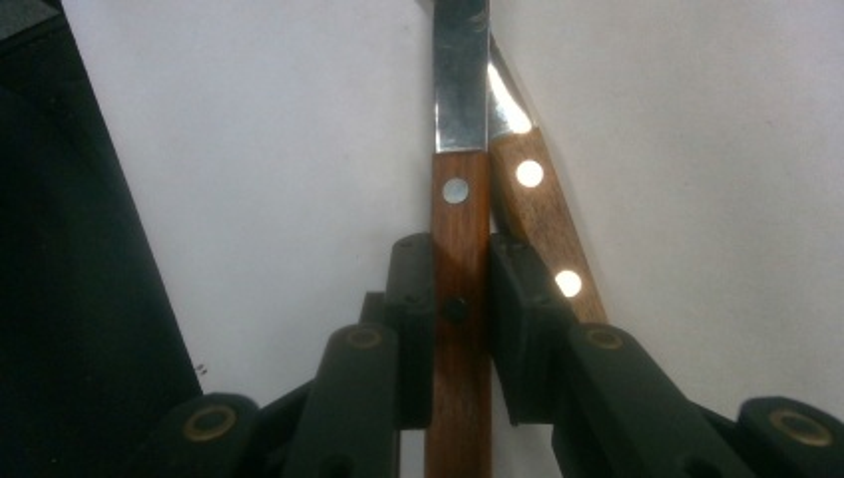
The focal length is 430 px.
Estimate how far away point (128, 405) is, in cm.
13.2
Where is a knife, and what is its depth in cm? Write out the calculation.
Pixel: (458, 441)
Edges: (432, 239), (486, 239)
Span in pixels = 486 - 432 = 54 px
True span ~ 1.0 cm
Depth = focal length * true span / span in pixels = 430 * 1.0 / 54 = 8.0 cm
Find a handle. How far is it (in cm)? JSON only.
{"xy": [538, 216], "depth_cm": 9.9}
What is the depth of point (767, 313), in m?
0.107
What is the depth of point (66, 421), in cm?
13.1
